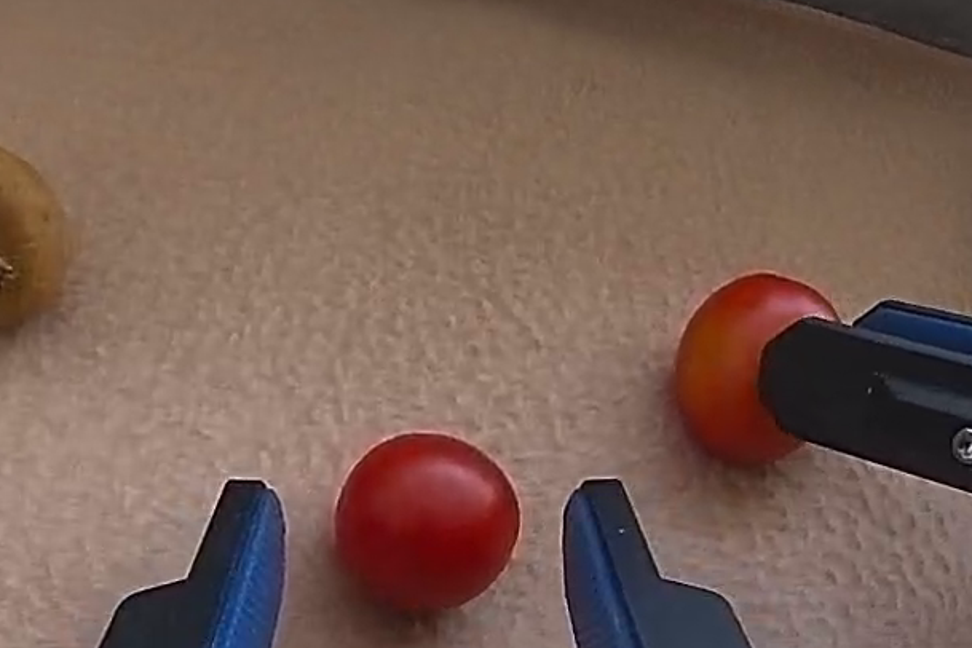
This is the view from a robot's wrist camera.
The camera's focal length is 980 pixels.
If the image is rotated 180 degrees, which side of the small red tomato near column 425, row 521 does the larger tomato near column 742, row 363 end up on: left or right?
Left
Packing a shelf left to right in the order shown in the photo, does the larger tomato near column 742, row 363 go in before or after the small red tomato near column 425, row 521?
After
